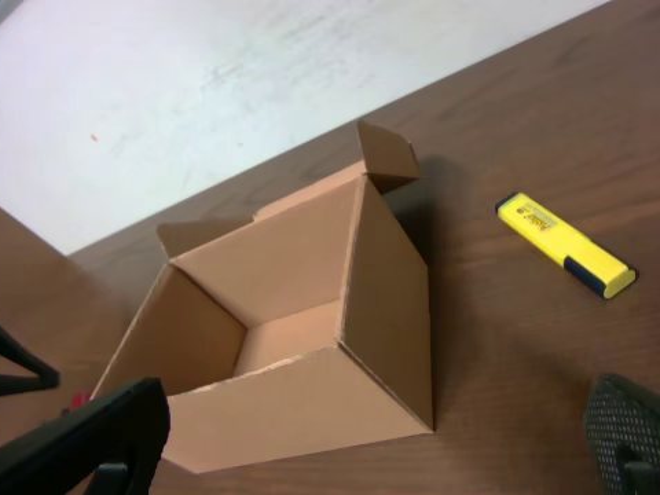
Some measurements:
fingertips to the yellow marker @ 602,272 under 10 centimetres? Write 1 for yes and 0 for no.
0

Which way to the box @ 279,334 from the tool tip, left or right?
Pretty sure it's left.

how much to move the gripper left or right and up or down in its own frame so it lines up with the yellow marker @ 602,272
Shift 13 centimetres right and 5 centimetres down.

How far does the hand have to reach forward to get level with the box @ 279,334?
About 25 centimetres along the axis.

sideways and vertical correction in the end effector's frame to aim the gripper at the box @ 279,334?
It's 8 centimetres left and 16 centimetres down.

